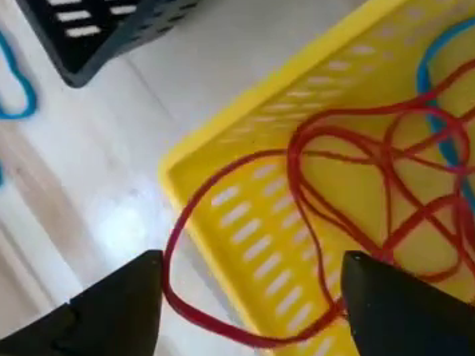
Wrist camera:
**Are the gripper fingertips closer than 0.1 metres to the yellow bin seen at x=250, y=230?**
yes

